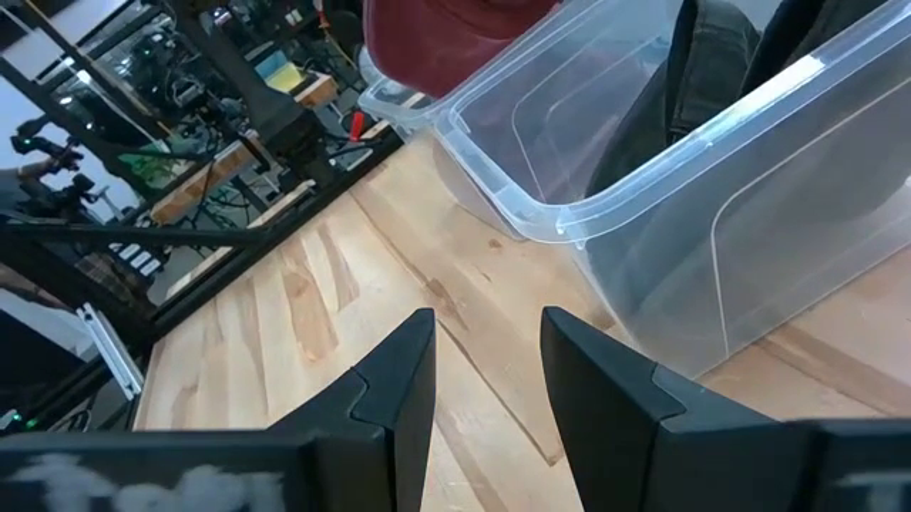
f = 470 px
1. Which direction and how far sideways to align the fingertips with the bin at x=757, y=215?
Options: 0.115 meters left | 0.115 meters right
0.115 meters right
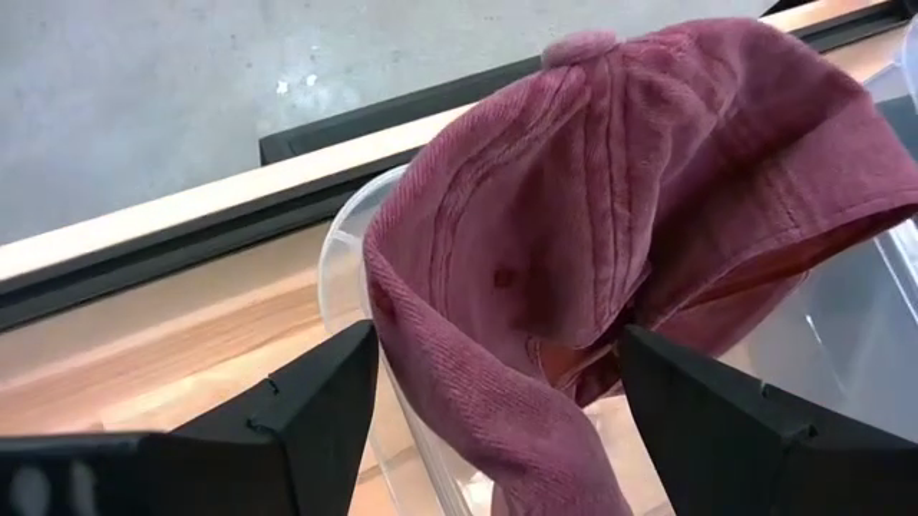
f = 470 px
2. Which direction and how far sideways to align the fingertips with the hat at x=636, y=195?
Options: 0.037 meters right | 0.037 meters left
0.037 meters right
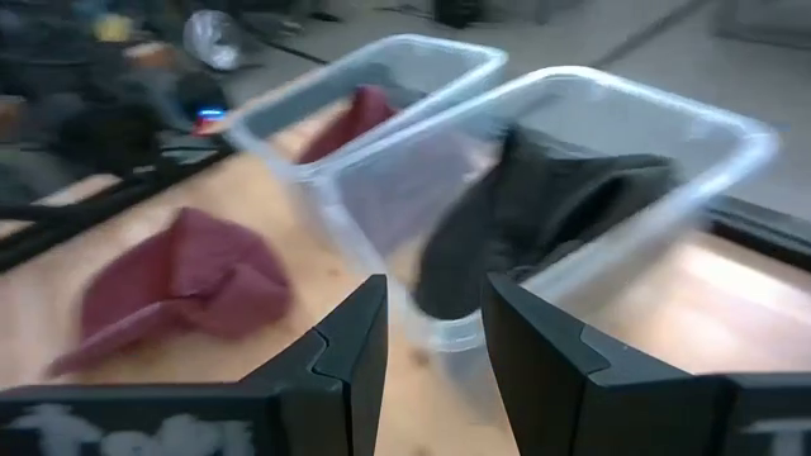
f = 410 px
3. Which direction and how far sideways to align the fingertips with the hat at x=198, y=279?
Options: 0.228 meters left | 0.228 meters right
0.228 meters left
